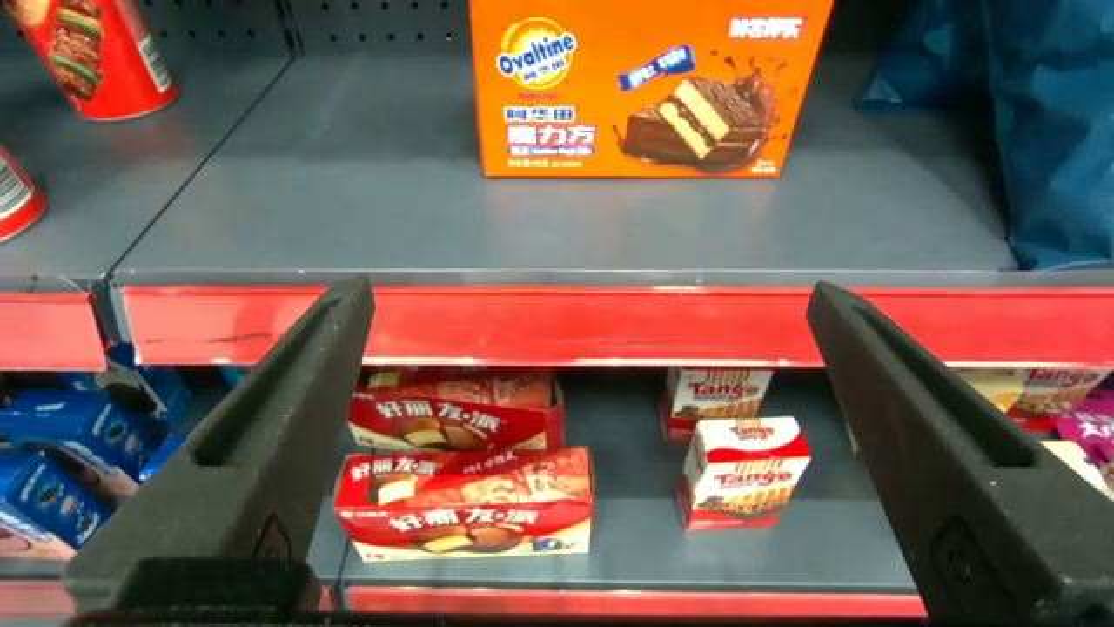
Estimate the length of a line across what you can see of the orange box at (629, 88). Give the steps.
Actual size ≈ 17.6 cm
Edge pixels: (476, 88), (808, 88)
Size in the image = 808 - 476 = 332 px
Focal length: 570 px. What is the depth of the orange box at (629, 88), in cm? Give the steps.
Distance from the camera = focal length · actual size / size in the image = 570 · 17.6 / 332 = 30.2 cm
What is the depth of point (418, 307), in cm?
28.3
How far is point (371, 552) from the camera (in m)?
0.576
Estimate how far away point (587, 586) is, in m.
0.570
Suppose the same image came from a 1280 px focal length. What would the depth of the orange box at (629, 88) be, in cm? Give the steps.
Distance from the camera = focal length · actual size / size in the image = 1280 · 17.6 / 332 = 67.9 cm
